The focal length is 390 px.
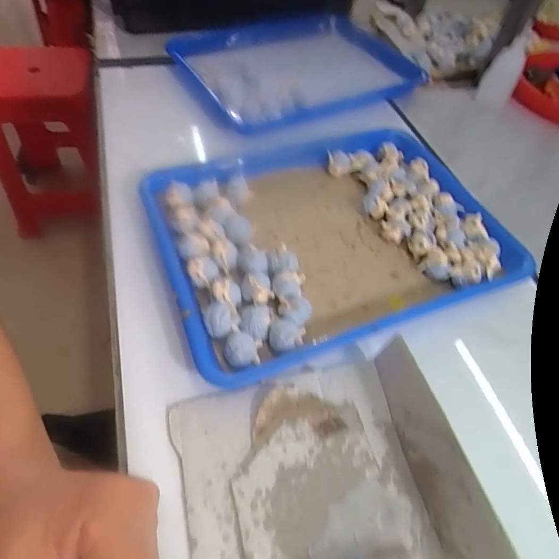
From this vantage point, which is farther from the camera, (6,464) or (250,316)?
(250,316)

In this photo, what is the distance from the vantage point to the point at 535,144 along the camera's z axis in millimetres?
575

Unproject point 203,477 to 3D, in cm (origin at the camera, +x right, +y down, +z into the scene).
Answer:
(-5.1, 13.3, 26.4)

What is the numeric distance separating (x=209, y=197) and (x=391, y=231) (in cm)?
18.9

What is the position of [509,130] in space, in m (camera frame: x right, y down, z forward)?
(0.344, -0.223, 0.587)

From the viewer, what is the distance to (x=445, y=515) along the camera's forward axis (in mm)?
253

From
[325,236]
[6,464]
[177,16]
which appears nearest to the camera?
[6,464]

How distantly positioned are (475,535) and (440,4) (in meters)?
1.124

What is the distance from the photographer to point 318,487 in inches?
10.49

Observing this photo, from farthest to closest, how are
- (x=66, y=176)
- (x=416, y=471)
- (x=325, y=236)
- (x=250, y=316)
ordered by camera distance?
1. (x=66, y=176)
2. (x=325, y=236)
3. (x=250, y=316)
4. (x=416, y=471)

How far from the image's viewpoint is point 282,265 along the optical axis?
0.353m

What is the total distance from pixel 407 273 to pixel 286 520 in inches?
9.60

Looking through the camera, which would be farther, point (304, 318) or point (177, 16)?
point (177, 16)

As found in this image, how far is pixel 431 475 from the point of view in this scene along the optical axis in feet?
0.868

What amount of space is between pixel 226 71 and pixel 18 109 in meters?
0.872

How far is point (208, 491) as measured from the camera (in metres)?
0.260

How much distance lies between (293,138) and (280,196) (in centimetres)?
9.9

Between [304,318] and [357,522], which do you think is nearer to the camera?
[357,522]

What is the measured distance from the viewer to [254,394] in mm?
304

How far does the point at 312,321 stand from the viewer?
13.62 inches

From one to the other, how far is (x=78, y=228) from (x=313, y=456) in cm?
136.2

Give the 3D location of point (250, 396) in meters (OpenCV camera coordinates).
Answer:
(-0.023, 0.089, 0.301)

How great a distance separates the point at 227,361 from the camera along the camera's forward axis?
0.305 metres
